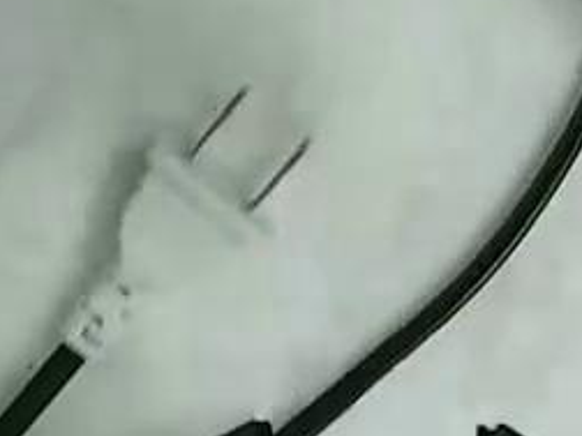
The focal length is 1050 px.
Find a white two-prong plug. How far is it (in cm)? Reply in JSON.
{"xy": [192, 218], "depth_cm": 16.5}
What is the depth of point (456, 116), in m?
0.172
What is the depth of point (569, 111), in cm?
17.1
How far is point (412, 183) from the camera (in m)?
0.175
